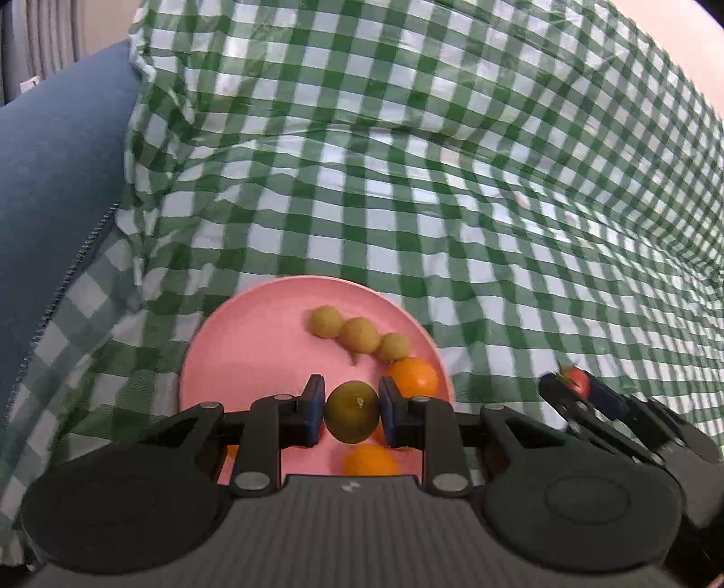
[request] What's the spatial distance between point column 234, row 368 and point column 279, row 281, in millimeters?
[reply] 80 mm or so.
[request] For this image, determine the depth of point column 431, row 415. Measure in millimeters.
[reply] That's 90 mm.
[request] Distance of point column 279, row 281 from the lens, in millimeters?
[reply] The depth is 272 mm.
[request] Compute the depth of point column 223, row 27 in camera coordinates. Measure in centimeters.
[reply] It's about 31.2 cm away.
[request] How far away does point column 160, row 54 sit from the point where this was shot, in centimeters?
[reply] Around 28.1 cm.
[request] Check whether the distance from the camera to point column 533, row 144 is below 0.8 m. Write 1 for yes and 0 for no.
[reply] 1
